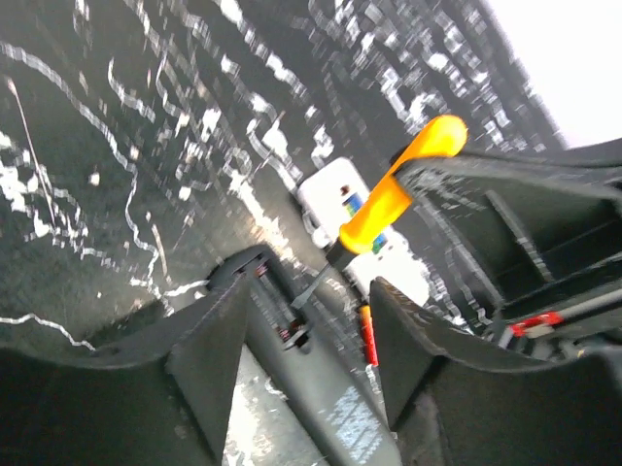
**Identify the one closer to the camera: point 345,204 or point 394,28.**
Point 345,204.

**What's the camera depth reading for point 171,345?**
0.08 m.

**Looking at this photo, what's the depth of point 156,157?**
0.23 m.

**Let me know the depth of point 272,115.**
0.28 m.

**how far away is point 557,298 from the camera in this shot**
0.15 m.

